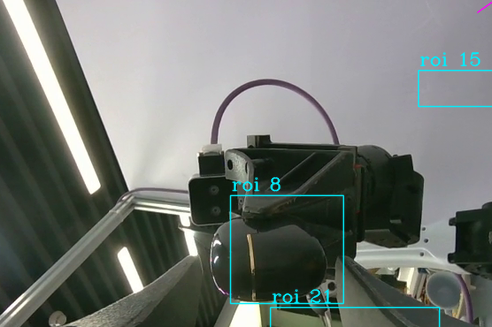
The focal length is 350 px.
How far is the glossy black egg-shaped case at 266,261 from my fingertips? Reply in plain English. 1.0 inches away.
